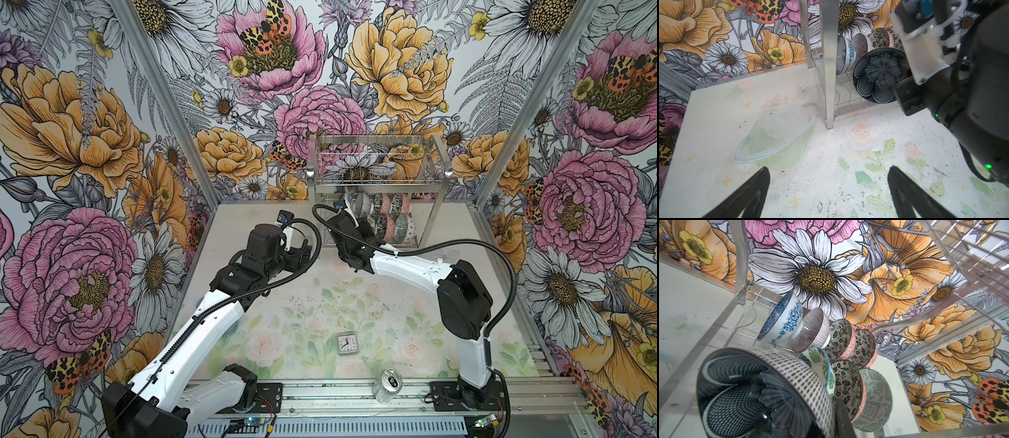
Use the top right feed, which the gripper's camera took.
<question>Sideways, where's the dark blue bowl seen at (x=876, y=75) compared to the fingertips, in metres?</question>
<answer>0.110 metres to the right, approximately.</answer>
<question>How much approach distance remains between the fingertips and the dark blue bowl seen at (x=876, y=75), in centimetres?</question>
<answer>21.2 centimetres.</answer>
